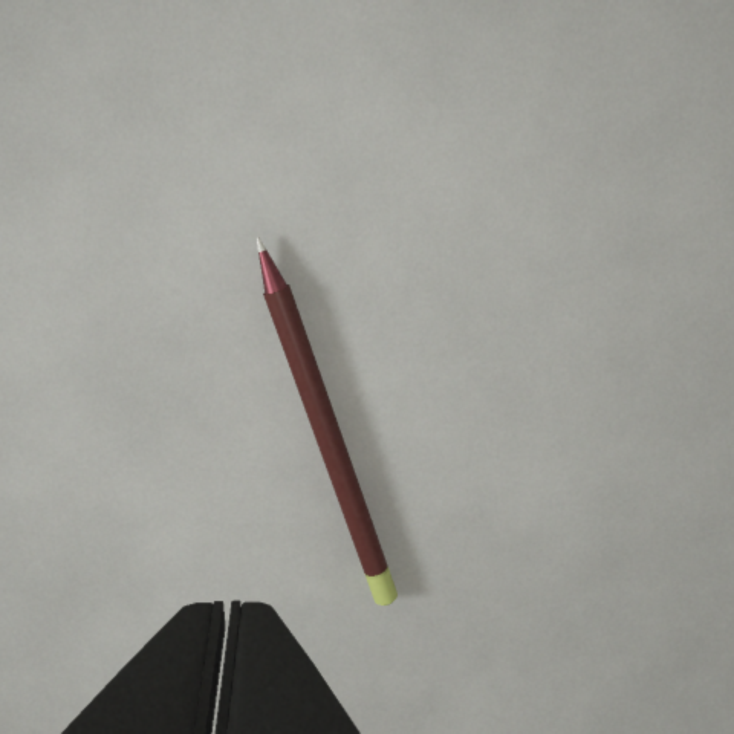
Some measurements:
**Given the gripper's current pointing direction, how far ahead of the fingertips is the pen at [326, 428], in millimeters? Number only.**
103

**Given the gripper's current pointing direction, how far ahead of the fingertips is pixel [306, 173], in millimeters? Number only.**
122

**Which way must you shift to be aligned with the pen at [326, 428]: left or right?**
right

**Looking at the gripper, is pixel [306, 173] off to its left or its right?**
right

